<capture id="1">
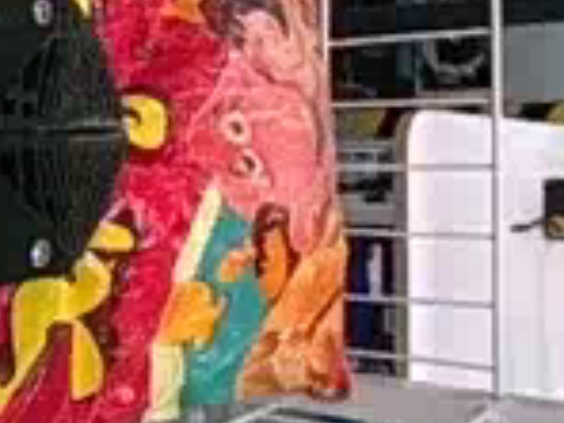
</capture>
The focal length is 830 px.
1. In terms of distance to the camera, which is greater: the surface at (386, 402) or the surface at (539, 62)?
surface at (539, 62)
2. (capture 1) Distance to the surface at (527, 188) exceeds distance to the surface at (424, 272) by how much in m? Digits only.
0.127
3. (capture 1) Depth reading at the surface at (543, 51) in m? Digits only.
1.835
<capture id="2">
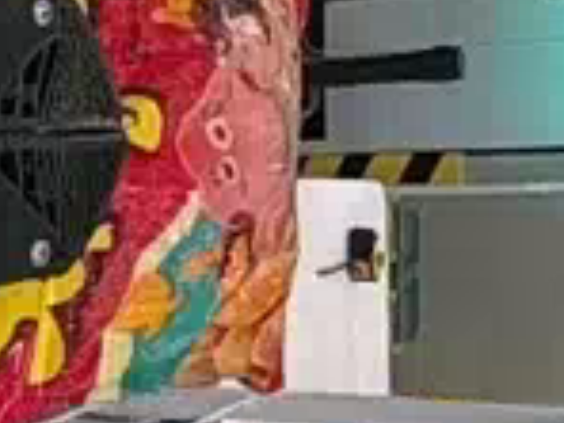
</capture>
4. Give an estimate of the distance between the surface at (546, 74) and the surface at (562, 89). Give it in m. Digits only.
0.052
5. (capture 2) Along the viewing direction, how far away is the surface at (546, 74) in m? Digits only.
1.904
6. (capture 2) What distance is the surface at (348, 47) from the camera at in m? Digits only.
2.120
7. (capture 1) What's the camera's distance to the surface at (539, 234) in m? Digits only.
0.970
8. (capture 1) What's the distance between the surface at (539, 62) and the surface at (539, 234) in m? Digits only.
0.990
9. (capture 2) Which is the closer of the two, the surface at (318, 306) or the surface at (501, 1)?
surface at (318, 306)
